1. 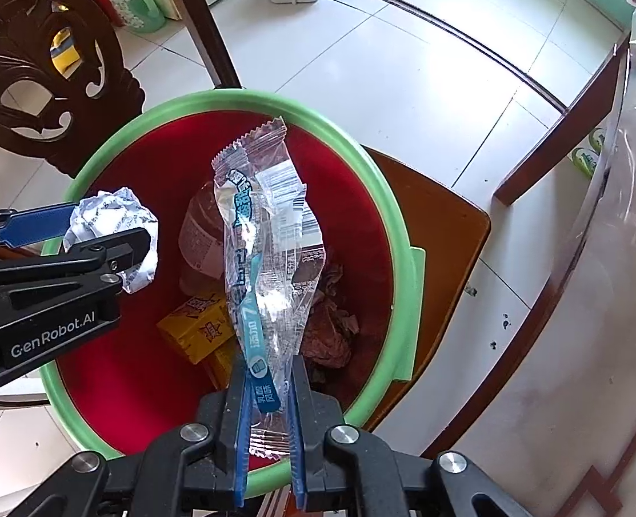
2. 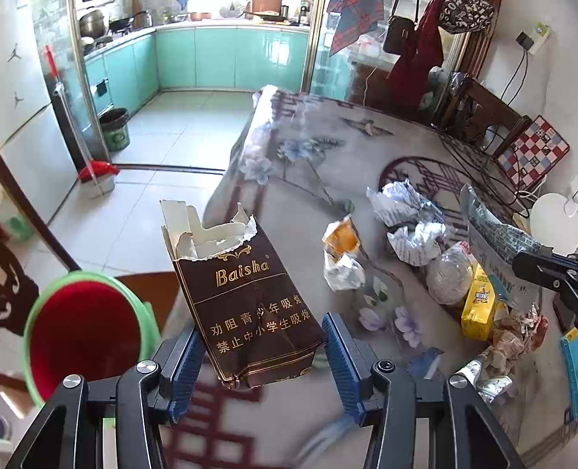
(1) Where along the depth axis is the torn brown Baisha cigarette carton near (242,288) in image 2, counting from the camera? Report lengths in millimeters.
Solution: 106
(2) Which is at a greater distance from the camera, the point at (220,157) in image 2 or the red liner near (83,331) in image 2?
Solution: point at (220,157) in image 2
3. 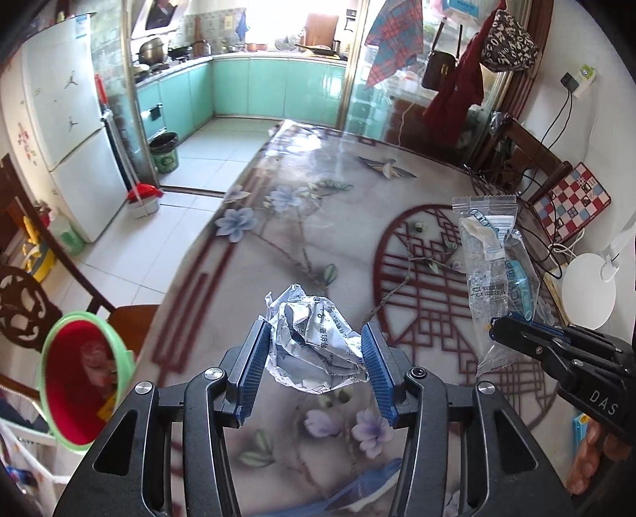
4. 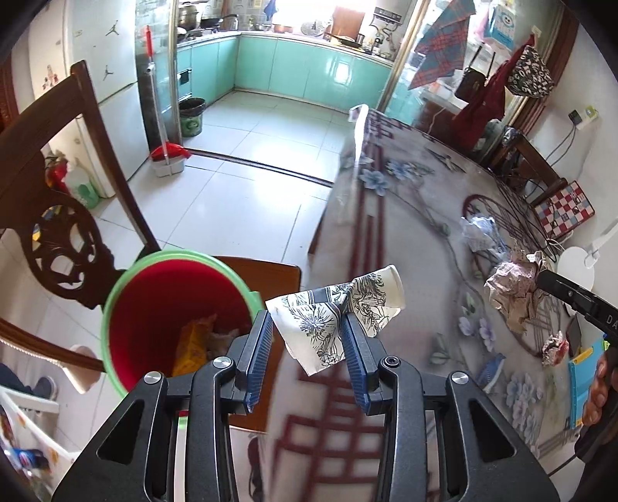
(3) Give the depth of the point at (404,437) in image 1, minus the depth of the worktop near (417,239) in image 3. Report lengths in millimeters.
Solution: 367
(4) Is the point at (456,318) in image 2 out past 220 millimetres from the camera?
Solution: yep
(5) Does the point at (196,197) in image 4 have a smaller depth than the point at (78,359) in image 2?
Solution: nope
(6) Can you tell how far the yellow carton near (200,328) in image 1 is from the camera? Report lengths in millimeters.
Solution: 301
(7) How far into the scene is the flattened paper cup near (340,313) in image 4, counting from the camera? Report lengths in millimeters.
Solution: 116
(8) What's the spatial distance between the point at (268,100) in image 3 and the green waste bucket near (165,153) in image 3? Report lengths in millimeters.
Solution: 1281
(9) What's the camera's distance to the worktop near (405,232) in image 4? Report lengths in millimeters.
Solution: 323
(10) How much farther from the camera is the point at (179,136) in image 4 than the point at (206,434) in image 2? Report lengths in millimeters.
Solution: 1171
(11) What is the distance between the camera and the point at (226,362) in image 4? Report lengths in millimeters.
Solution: 76
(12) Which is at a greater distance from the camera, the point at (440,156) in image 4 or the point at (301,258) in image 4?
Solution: point at (301,258) in image 4
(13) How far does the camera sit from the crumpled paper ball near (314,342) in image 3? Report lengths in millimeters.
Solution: 101
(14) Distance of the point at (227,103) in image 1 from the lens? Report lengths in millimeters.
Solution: 202
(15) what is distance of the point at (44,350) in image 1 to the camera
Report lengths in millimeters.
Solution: 71
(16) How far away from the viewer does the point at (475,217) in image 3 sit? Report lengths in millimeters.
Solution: 131
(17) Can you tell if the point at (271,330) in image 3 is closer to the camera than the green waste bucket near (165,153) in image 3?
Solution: yep
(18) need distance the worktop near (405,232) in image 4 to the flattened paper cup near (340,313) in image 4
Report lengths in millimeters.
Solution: 252
